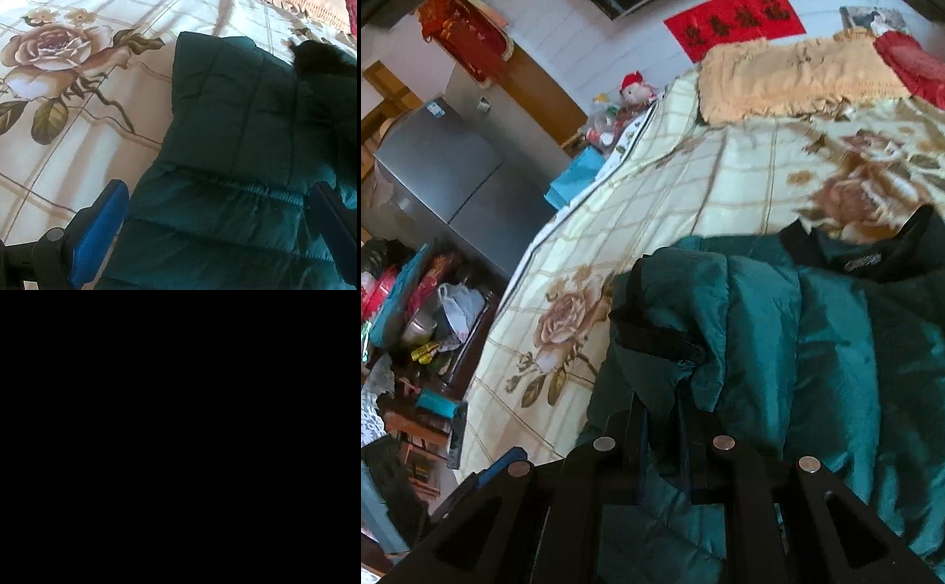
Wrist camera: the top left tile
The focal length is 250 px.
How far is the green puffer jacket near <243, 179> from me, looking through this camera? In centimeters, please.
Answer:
18.5 centimeters.
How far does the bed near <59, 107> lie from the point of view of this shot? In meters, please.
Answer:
0.242 meters.
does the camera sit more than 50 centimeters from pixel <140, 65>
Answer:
No.
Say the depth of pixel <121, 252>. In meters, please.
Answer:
0.153 meters.
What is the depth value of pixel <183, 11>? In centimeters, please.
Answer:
42.6 centimeters.
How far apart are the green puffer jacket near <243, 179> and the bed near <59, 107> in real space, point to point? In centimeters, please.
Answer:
19.6 centimeters.
